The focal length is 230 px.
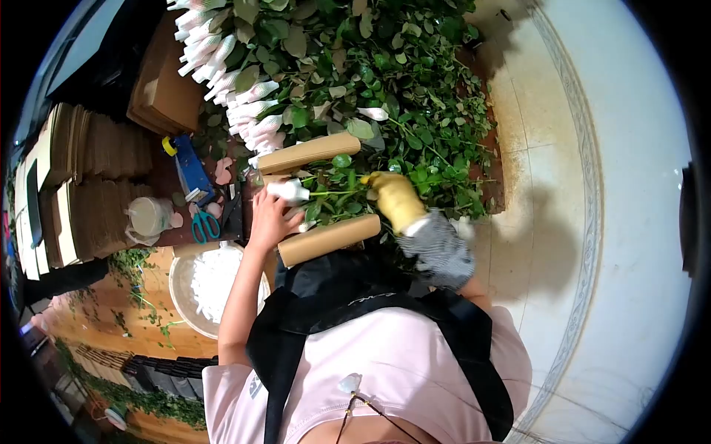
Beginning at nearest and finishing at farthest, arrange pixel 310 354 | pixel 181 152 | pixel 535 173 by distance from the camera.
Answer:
pixel 310 354 < pixel 181 152 < pixel 535 173

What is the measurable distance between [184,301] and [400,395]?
4.166ft

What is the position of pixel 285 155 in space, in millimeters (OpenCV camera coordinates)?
(-131, -128, 429)

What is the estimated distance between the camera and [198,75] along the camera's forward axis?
0.286m

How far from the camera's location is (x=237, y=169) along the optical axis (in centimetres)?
55.0

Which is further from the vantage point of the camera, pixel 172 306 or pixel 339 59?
pixel 172 306

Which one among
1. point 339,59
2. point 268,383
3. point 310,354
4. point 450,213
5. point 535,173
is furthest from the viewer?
point 535,173

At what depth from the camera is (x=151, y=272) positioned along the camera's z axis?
1.118 metres

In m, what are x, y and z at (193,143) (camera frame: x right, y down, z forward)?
(-0.442, -0.214, 0.499)

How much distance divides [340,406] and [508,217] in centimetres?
106.2

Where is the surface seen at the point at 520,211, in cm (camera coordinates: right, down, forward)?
(76.0, -3.7, 81.4)

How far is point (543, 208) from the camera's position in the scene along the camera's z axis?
713 millimetres

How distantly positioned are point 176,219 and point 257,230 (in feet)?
0.990

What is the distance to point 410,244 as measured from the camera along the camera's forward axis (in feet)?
1.321

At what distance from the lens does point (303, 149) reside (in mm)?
440

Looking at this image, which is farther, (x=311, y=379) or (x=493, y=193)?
(x=493, y=193)

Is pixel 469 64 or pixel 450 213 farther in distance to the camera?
pixel 469 64

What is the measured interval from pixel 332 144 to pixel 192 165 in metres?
0.394

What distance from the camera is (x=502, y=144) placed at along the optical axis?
85.8 cm

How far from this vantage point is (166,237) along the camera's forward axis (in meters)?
0.489

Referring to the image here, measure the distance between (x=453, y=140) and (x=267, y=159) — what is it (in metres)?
0.547

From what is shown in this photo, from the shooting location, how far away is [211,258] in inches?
42.37

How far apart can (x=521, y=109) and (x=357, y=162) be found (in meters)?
0.835
